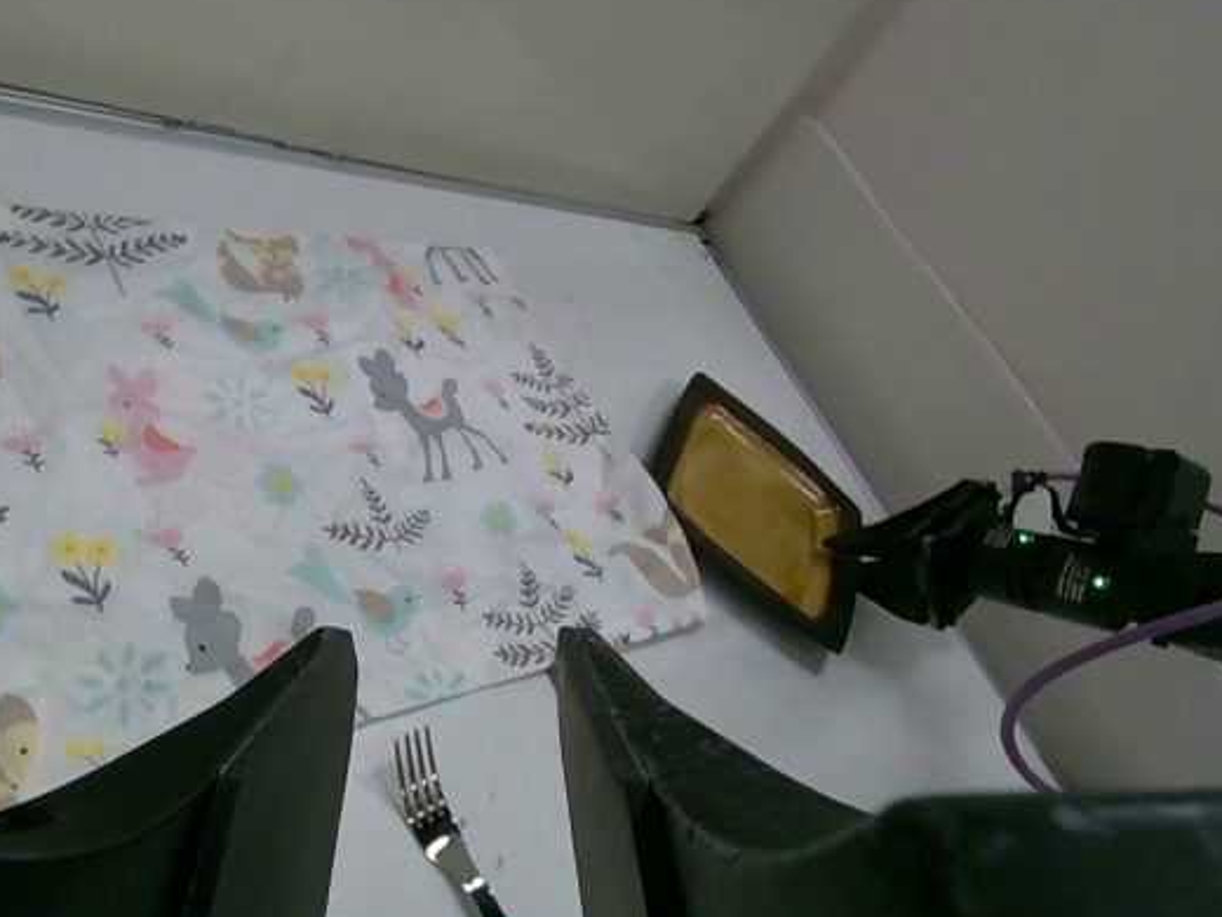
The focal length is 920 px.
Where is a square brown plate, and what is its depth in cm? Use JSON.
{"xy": [748, 494], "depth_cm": 74.5}
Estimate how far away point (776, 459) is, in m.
0.778
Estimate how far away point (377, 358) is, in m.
0.606
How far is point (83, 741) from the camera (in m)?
0.385
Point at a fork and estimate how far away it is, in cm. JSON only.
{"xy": [424, 805], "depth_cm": 45.0}
